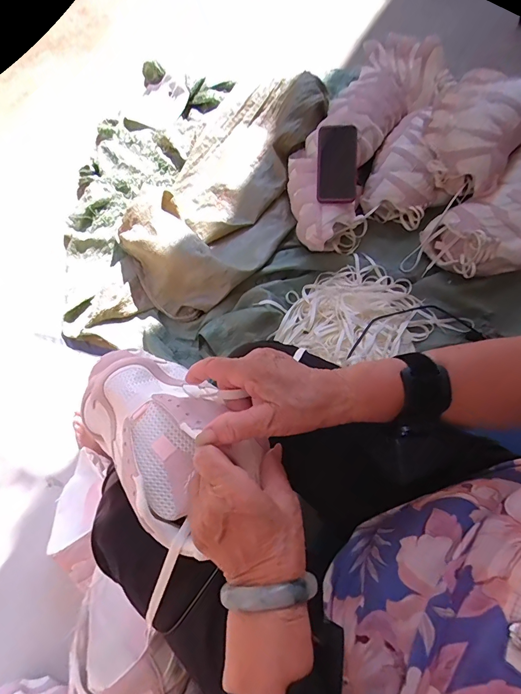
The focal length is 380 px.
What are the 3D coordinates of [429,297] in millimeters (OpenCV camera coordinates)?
(375, -110, 839)

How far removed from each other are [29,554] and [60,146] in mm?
1030

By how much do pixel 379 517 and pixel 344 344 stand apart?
0.430 meters

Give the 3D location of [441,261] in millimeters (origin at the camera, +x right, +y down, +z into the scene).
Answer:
(407, -193, 851)

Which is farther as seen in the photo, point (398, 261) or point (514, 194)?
point (398, 261)

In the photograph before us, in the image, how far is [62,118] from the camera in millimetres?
1110

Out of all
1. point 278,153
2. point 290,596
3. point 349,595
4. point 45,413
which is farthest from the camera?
point 278,153

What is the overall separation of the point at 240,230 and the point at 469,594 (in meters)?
0.811

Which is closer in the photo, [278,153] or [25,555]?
[25,555]

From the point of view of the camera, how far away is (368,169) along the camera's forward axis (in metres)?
0.898

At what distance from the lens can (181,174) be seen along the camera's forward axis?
955mm

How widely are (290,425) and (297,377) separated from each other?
0.121 feet

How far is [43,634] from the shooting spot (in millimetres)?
683

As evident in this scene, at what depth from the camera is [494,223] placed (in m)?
0.772

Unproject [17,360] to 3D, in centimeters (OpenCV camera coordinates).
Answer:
(-54.8, 3.1, 85.3)

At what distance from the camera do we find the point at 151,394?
36.3 cm

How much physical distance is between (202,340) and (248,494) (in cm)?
56.5

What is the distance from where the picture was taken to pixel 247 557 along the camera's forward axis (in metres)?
0.253

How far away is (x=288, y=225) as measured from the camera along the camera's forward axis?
0.888 metres

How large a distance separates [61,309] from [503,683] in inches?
36.94

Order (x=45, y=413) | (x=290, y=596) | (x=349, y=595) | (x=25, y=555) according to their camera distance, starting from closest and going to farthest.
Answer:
(x=290, y=596), (x=349, y=595), (x=25, y=555), (x=45, y=413)

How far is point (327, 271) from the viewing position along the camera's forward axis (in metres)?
0.888

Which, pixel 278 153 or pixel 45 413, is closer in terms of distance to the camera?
pixel 45 413
